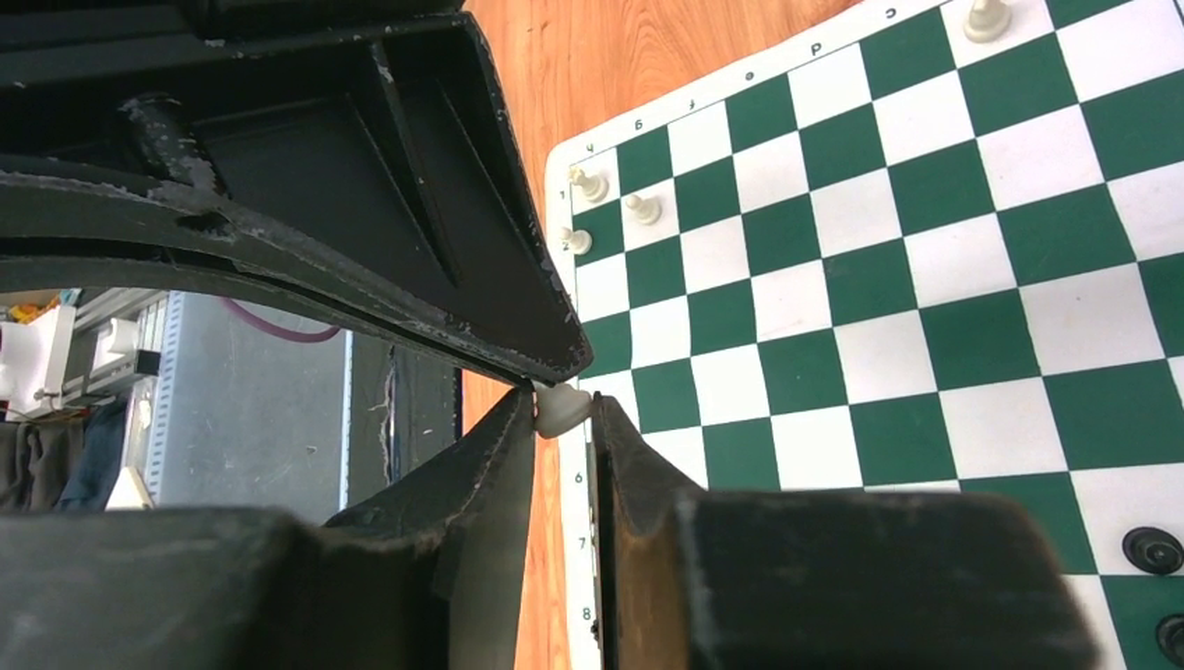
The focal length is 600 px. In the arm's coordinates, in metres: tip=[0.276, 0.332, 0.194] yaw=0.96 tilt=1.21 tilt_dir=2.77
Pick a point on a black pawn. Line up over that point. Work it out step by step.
Black pawn: at (1152, 550)
Going straight down, the gripper lands at: (767, 448)
Gap right in the image ≈ 0.133 m
Gap up in the image ≈ -0.040 m
Image right, in the arm's axes = (cos(yaw), sin(yaw)) = (cos(0.96), sin(0.96)) = (0.574, 0.819)
Image up, in the arm's axes = (-sin(yaw), cos(yaw)) = (-0.819, 0.574)
Move = gap right × image right + gap up × image up = 0.133 × (0.574, 0.819) + (-0.040) × (-0.819, 0.574) = (0.109, 0.086) m
Goal = tip + move = (0.276, 0.332) + (0.109, 0.086) = (0.385, 0.418) m
Distance to move = √(0.109² + 0.086²) = 0.139 m
Lined up before moving (within 0.02 m)? 0.139 ≥ 0.02, so no
